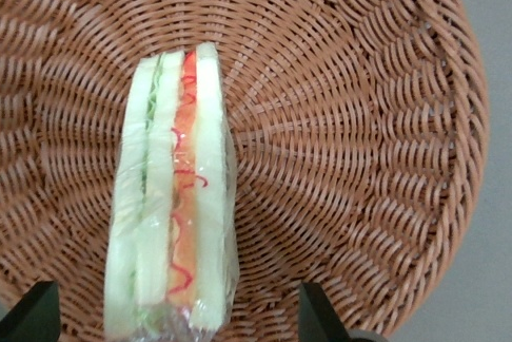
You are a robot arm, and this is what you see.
How distant is the basket at (332, 15) from the gripper fingertips in centimetres? Just the number.
17.5
